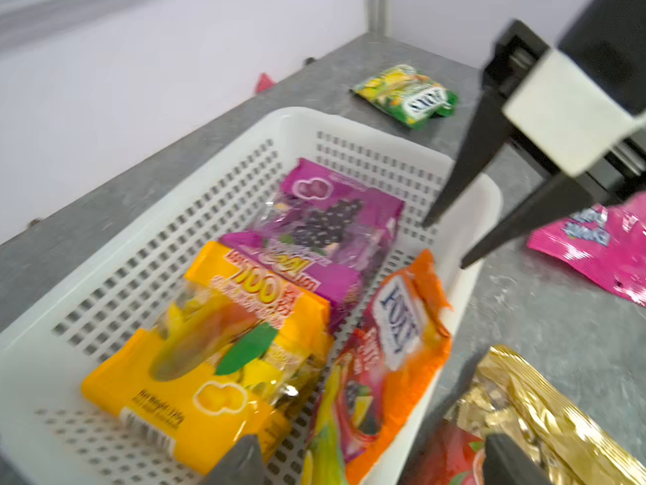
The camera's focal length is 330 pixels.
What's the approach-axis offset to the basket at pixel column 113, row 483 from the fingertips?
5.1 cm.
how much do i slide the jaws over and up or down so they're lined up on the basket
Move 14.3 cm left and 9.9 cm down.
Which is closer to the end-of-arm tool, the purple grape candy bag at pixel column 322, row 234 or the mid-sized yellow candy bag at pixel column 204, row 379?
closer: the mid-sized yellow candy bag
